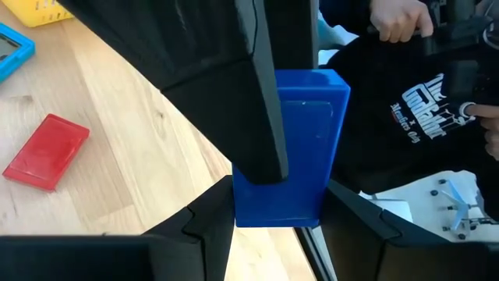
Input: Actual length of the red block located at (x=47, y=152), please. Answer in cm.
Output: 6.1 centimeters
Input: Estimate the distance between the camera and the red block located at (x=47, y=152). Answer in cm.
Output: 21.2 centimeters
